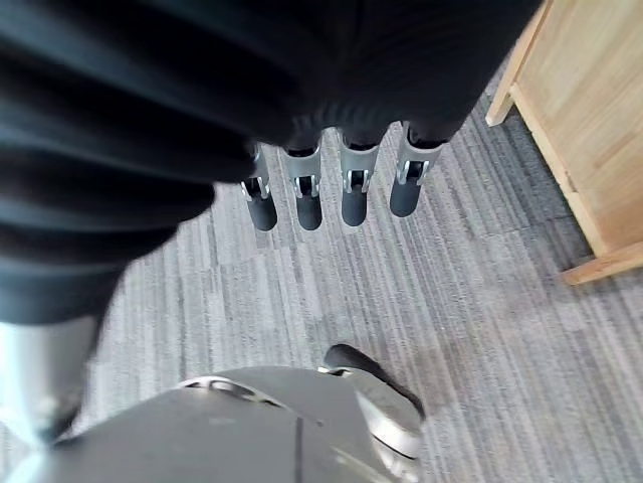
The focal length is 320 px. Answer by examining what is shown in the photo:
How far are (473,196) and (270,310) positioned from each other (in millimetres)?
451

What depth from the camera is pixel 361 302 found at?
1.958 feet

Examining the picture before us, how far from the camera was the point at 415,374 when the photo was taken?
0.552 meters

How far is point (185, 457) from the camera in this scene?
0.317ft

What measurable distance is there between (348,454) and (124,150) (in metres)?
0.152

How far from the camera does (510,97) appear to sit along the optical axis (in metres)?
0.599

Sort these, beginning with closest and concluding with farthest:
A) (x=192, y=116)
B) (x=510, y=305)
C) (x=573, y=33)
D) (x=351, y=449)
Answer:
(x=192, y=116) → (x=351, y=449) → (x=573, y=33) → (x=510, y=305)

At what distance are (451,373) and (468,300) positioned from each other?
131mm

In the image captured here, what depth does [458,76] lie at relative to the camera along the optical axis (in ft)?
0.211

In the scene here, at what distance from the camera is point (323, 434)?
148mm

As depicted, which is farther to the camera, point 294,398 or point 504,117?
point 504,117

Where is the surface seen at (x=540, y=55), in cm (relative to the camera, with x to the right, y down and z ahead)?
(36.4, -31.3, 49.1)

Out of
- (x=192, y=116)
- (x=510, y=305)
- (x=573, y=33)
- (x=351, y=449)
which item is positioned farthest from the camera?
(x=510, y=305)

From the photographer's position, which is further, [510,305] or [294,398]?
[510,305]

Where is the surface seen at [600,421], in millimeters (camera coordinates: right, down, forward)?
(463, 259, 494)

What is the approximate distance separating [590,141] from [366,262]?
0.374 m

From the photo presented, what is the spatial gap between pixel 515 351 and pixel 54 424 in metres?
0.629

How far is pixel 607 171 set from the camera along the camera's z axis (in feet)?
1.420

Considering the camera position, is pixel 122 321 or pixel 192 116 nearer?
pixel 192 116

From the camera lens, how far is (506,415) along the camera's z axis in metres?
0.518

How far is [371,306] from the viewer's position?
0.592 meters

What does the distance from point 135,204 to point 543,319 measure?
0.661 metres

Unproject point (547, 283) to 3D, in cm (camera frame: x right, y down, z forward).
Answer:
(41.9, 4.6, 55.4)
